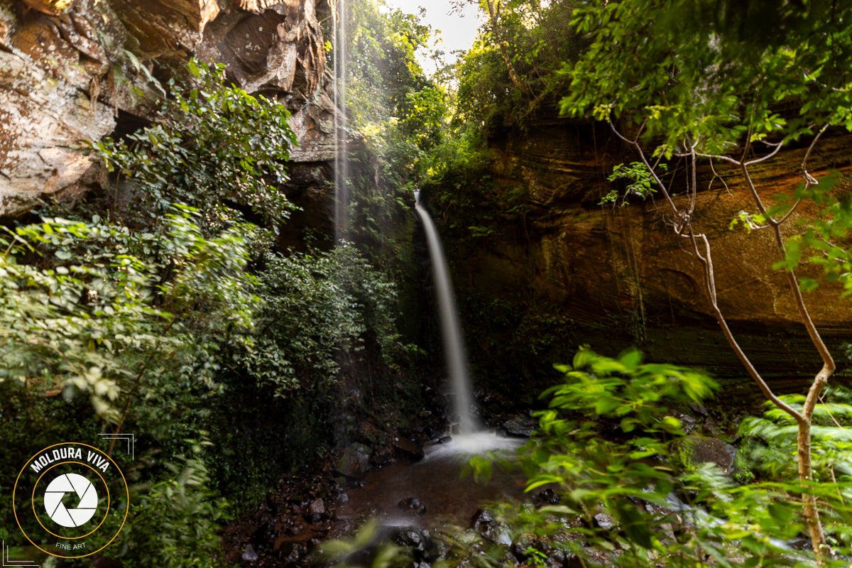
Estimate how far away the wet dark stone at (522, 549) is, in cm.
421.9
